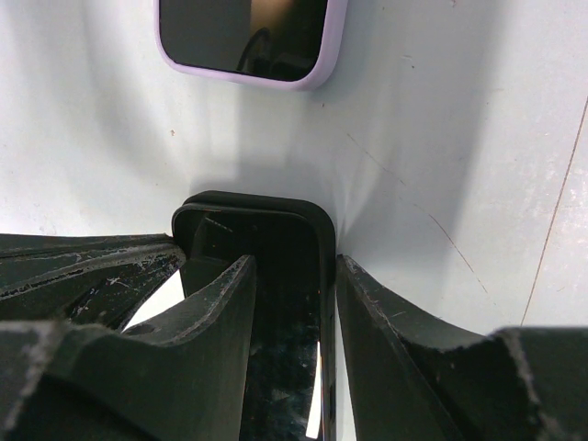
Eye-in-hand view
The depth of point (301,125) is 14.3 cm.
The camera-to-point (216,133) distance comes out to 16.1 cm.
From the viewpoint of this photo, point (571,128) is 10.7 cm away.
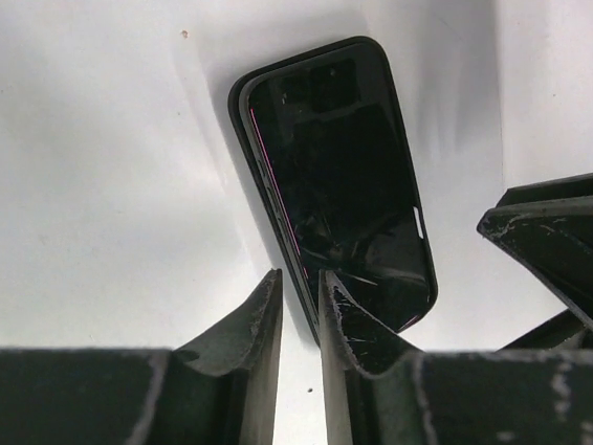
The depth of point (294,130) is 17.3 cm.
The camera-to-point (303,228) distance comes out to 18.6 cm.
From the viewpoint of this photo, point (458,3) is 20.1 cm away.
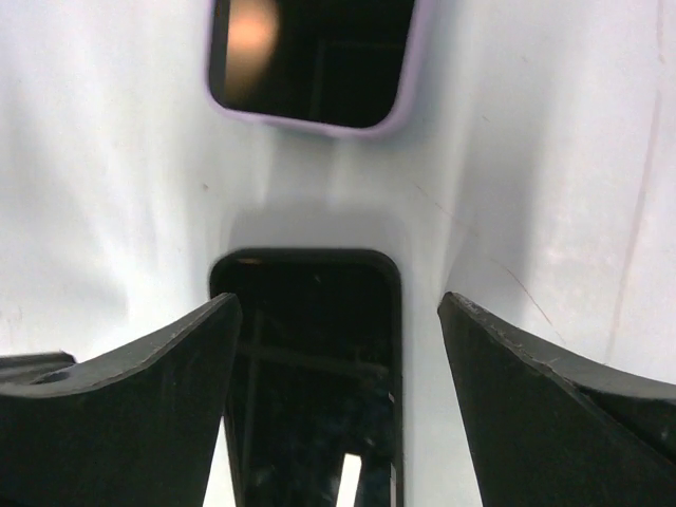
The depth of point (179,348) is 9.7 cm.
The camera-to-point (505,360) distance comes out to 9.2 cm.
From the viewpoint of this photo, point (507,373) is 9.0 cm away.
